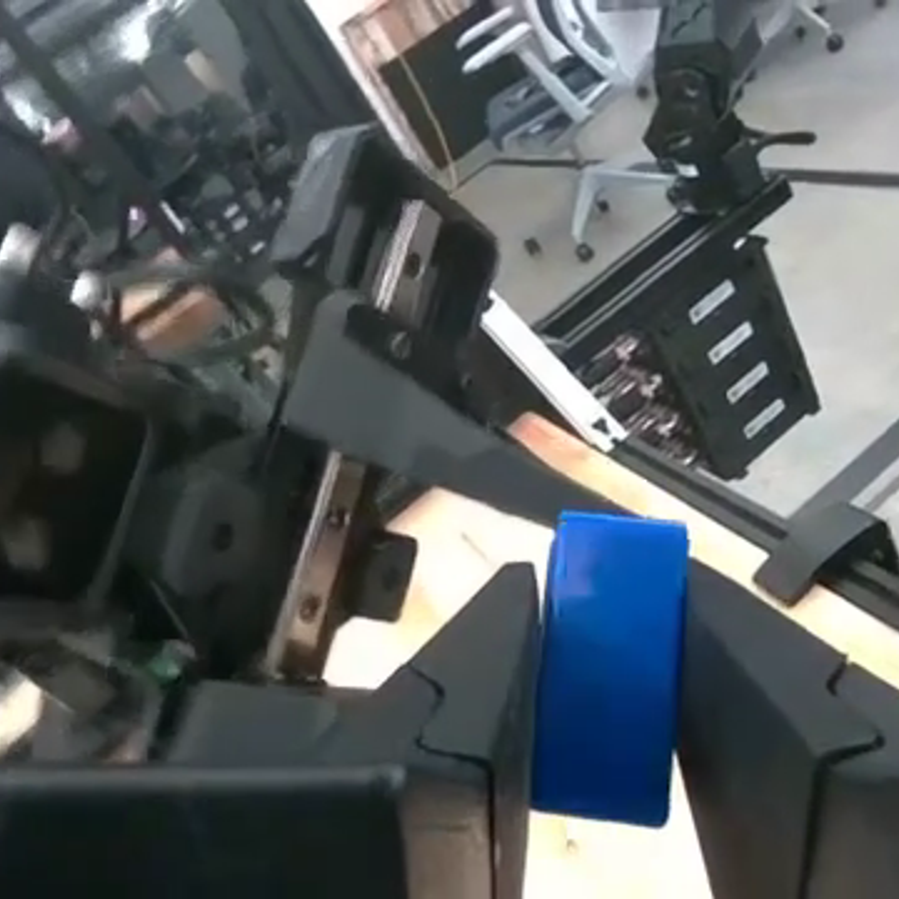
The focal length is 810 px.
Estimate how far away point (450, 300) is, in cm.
19.7
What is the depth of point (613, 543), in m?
0.098
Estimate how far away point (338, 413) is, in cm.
15.3
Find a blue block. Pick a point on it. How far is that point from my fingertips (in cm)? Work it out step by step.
Where the fingertips would meet: pixel (607, 598), depth ~ 11.0 cm
Blue block: pixel (618, 558), depth ~ 9.8 cm
Ahead = object depth - fingertip depth = 9.8 - 11.0 = -1.2 cm
Right of the fingertips ~ 0.0 cm
Down from the fingertips ~ -0.7 cm
Straight-line distance = sqrt(ahead**2 + right**2 + down**2) = sqrt((-1.2)**2 + 0.0**2 + (-0.7)**2) = 1.4 cm
